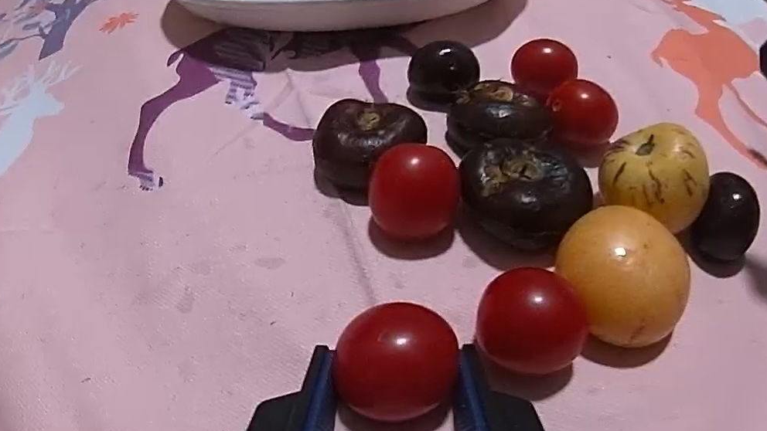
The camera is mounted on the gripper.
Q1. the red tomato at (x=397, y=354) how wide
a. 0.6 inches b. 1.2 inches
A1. b. 1.2 inches

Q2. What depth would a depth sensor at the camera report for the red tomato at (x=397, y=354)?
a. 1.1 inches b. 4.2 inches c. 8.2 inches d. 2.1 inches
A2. b. 4.2 inches

